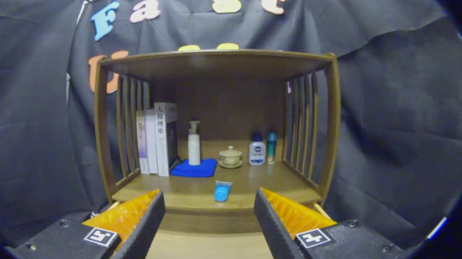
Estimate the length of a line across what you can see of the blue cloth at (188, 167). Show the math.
Physical size ≈ 14.0 cm
Opposite edges: (174, 167), (215, 167)
Size in pixels = 215 - 174 = 41 px
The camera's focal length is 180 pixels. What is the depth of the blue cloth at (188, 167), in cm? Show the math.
Depth = focal length * physical size / size in pixels = 180 * 14.0 / 41 = 61.5 cm
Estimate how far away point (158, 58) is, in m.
0.357
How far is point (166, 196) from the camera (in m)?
0.409
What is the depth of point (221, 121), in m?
0.693
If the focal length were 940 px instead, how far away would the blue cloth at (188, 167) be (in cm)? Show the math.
Depth = focal length * physical size / size in pixels = 940 * 14.0 / 41 = 321.0 cm
